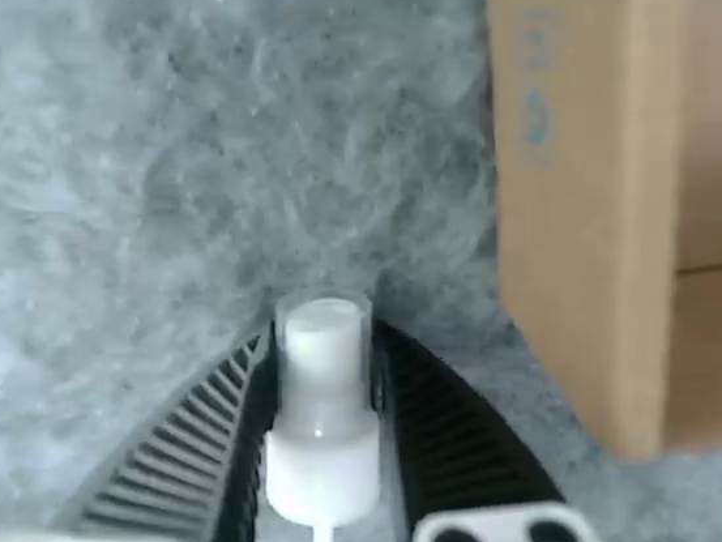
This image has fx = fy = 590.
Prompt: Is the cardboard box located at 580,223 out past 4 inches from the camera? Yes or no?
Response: No

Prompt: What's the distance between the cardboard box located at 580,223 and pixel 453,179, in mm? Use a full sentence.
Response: Going straight from the cardboard box located at 580,223 to pixel 453,179 covers 39 millimetres.

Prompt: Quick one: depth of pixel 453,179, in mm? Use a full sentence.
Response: The distance between the lens and pixel 453,179 is 105 millimetres.

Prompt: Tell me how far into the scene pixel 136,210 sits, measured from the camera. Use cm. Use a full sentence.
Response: The camera is separated from pixel 136,210 by 10.7 centimetres.

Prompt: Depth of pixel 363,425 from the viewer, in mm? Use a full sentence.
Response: From the viewpoint of this photo, pixel 363,425 is 118 millimetres away.

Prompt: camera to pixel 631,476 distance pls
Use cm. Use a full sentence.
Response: From where the picture was taken, pixel 631,476 is about 12.7 centimetres away.

